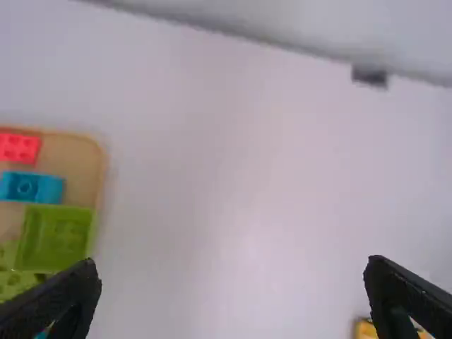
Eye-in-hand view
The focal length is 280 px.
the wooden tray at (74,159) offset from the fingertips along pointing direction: 22.0 centimeters.
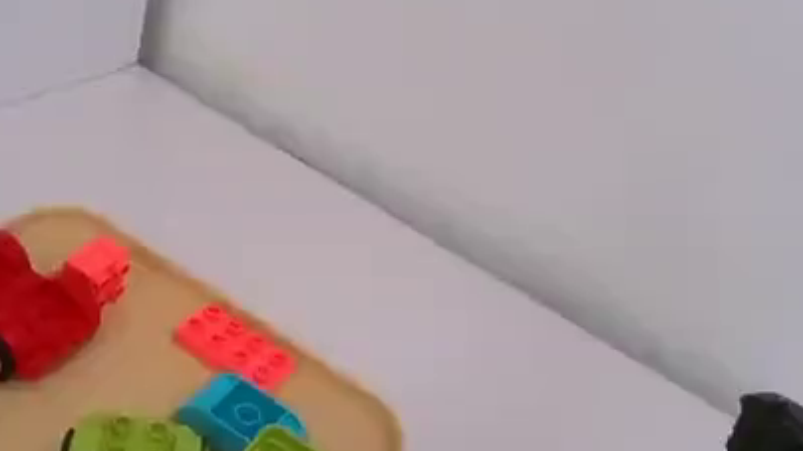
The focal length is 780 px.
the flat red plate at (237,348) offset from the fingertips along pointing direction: 27.5 centimeters.
